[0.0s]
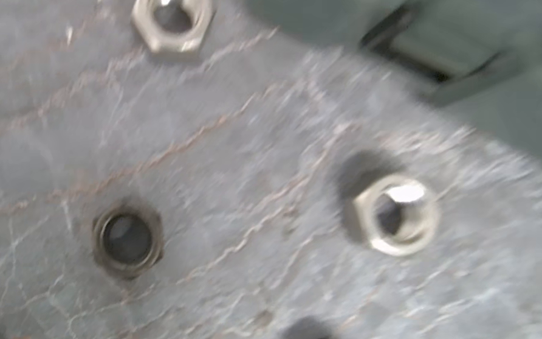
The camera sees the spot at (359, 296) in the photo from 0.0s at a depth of 14cm.
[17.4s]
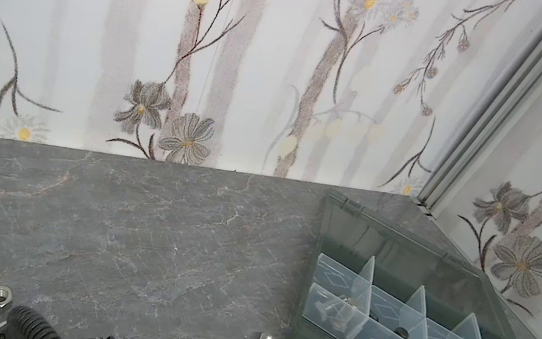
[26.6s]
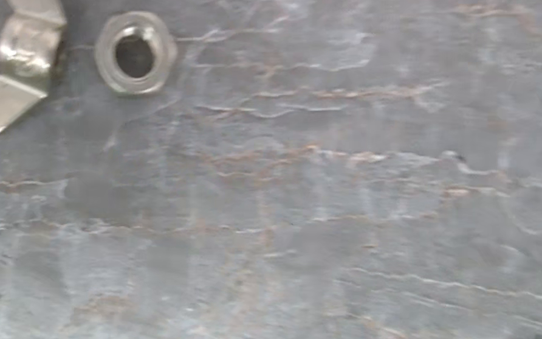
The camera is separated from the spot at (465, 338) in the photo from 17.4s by 64cm.
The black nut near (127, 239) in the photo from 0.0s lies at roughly 12cm from the camera.
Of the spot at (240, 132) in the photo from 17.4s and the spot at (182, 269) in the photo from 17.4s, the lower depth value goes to the spot at (182, 269) in the photo from 17.4s.
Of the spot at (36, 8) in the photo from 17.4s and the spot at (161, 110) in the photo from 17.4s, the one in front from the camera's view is the spot at (36, 8) in the photo from 17.4s.
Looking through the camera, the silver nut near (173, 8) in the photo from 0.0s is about 13cm away.
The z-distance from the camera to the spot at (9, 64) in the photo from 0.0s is 12cm.
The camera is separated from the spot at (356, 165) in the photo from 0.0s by 15cm.
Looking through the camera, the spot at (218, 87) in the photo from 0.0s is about 14cm away.
